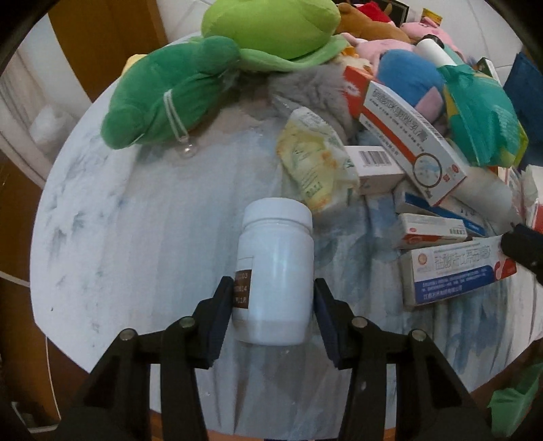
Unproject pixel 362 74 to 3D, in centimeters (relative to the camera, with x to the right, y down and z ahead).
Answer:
(7.8, -13.2, 12.9)

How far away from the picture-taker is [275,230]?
102 mm

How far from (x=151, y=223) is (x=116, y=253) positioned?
0.154ft

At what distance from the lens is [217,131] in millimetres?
197

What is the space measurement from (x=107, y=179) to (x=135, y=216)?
8.5 centimetres

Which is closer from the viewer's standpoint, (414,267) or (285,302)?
(285,302)

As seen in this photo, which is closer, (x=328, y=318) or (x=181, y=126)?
(x=328, y=318)

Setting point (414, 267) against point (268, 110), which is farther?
point (268, 110)

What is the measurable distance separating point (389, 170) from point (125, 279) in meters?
0.231

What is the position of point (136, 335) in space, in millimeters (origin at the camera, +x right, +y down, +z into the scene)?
(-53, 42, 61)

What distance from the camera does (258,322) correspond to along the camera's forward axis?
0.084m

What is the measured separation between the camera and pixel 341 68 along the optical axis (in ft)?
0.481

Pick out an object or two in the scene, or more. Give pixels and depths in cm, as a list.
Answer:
- white bottle (277,271): 9.2 cm
- round tabletop (136,237): 15.6 cm

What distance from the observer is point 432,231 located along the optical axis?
122 millimetres

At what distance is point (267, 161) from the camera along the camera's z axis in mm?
178

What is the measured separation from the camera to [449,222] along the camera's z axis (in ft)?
0.407

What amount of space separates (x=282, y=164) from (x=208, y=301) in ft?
0.430

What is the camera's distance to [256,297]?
0.288ft
